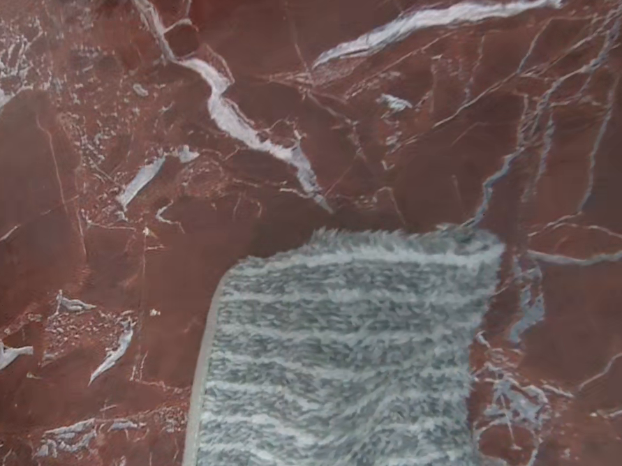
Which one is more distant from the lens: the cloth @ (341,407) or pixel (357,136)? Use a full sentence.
In terms of distance to the camera, between the cloth @ (341,407) and pixel (357,136) the larger belongs to pixel (357,136).
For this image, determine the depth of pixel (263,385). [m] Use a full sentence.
The range from the camera to pixel (263,385) is 0.192 meters.
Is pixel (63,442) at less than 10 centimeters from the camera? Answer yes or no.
no
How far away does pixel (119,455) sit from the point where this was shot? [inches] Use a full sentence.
The depth of pixel (119,455) is 8.3 inches.
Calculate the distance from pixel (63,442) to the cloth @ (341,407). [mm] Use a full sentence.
As the crow flies, pixel (63,442) to the cloth @ (341,407) is 146 millimeters.
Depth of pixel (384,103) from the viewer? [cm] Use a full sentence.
Pixel (384,103) is at a depth of 25.0 centimeters.
